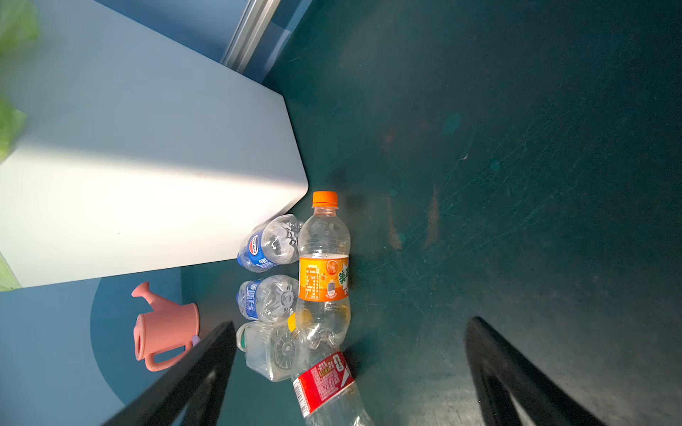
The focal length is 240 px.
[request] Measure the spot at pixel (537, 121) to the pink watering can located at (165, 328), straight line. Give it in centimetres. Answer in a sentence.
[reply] As the crow flies, the spot at pixel (537, 121) to the pink watering can located at (165, 328) is 78.4 cm.
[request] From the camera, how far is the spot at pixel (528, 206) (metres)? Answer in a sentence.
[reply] The spot at pixel (528, 206) is at a depth of 0.181 m.
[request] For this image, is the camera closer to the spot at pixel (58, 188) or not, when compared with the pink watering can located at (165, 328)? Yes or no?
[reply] Yes.
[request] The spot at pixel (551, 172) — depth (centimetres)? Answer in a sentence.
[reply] The spot at pixel (551, 172) is at a depth of 17.4 cm.
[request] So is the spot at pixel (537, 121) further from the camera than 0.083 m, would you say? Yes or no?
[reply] Yes.
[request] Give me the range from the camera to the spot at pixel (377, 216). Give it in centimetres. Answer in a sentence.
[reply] The spot at pixel (377, 216) lies at roughly 27.5 cm from the camera.
